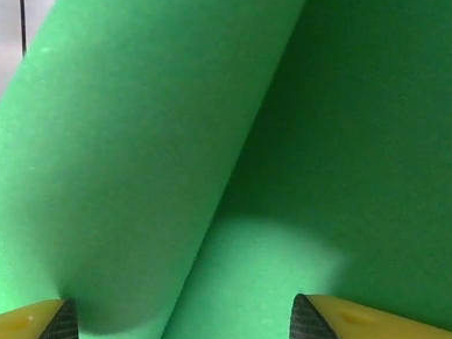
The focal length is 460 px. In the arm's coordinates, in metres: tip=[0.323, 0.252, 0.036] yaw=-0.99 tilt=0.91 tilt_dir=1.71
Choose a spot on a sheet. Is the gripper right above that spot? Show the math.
Sheet: at (361, 77)
Where the gripper would land: (260, 288)
Offset right in the picture ≈ 0.025 m
Offset up in the picture ≈ 0.048 m
Picture right, in the arm's axes = (cos(yaw), sin(yaw)) = (cos(-0.99), sin(-0.99)) = (0.549, -0.836)
Picture up, in the arm's axes = (-sin(yaw), cos(yaw)) = (0.836, 0.549)
Move = offset right × picture right + offset up × picture up = 0.025 × (0.549, -0.836) + 0.048 × (0.836, 0.549) = (0.054, 0.005) m
Goal = tip + move = (0.323, 0.252) + (0.054, 0.005) = (0.377, 0.257) m
Length of the move = √(0.054² + 0.005²) = 0.054 m
Lined up (within 0.02 m)? 0.054 ≥ 0.02, so no
